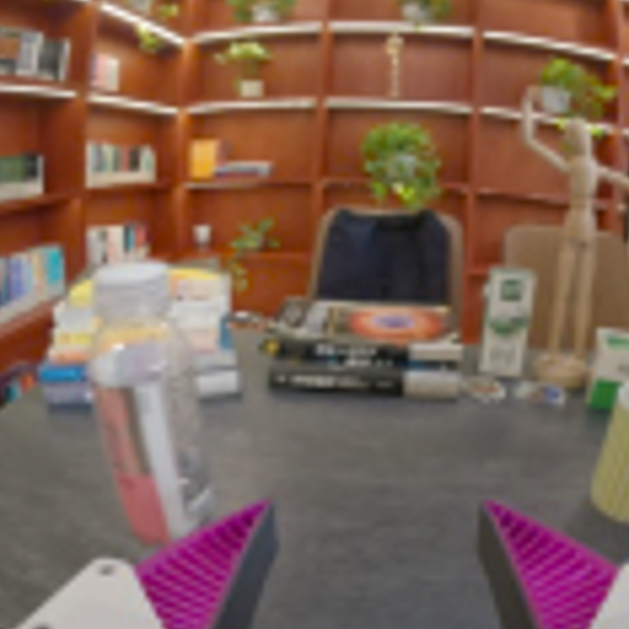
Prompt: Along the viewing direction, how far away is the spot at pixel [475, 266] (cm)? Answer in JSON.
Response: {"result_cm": 255}

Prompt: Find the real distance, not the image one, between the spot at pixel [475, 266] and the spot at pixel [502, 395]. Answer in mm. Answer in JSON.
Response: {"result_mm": 2194}

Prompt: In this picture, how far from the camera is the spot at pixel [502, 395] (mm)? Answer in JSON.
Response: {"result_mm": 505}

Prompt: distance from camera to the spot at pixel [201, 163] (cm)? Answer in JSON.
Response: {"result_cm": 277}

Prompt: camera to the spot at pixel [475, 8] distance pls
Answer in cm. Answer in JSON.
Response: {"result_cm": 207}

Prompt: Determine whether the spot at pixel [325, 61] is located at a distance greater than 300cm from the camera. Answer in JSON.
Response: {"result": false}

